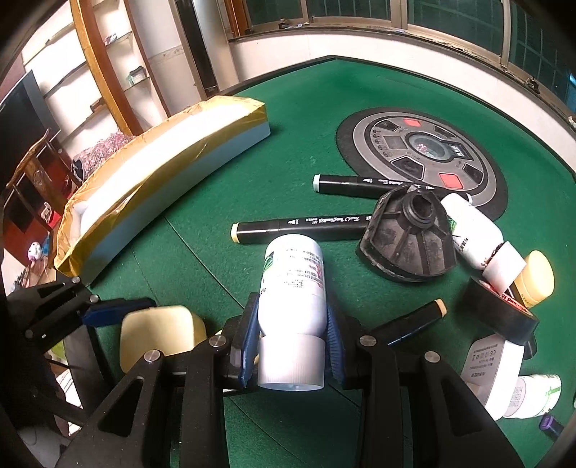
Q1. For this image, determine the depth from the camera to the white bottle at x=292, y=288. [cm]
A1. 9.3 cm.

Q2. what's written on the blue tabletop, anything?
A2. tabletop is green, no writing I can see

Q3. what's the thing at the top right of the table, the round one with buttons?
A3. a grey conference speakerphone-looking device

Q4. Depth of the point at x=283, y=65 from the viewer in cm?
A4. 122.7 cm.

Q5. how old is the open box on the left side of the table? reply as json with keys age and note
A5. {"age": null, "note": "can't tell the box's age from a photo"}

